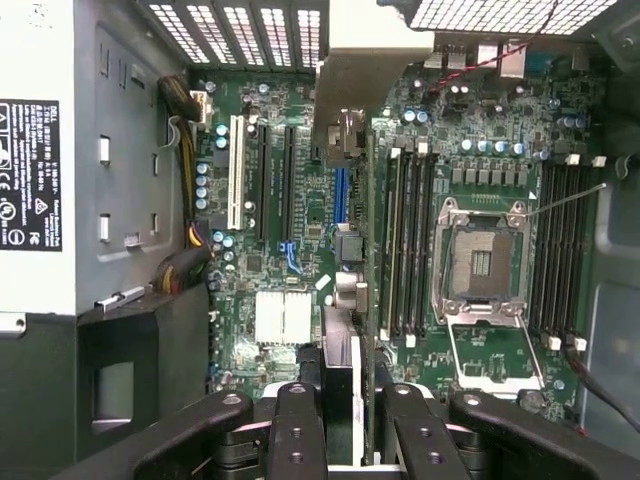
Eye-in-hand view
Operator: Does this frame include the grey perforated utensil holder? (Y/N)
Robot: N
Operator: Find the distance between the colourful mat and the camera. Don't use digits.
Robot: no colourful mat visible
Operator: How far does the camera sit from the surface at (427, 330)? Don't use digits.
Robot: thirty-two centimetres
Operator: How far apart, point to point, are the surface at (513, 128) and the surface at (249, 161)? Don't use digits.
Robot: twenty-one centimetres
